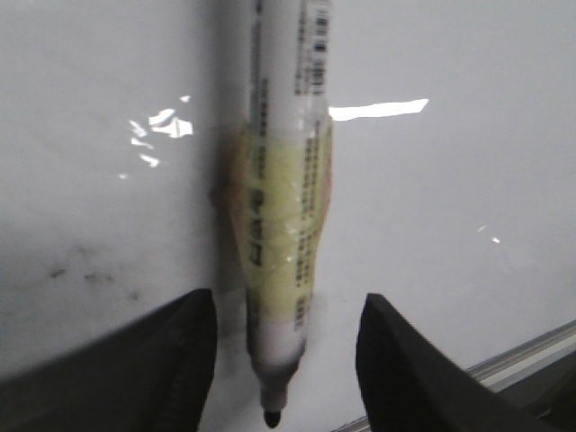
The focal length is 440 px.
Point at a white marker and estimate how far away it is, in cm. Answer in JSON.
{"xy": [281, 173], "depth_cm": 9.2}
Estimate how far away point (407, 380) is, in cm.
8.1
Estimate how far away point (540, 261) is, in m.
0.21
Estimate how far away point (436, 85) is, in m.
0.14
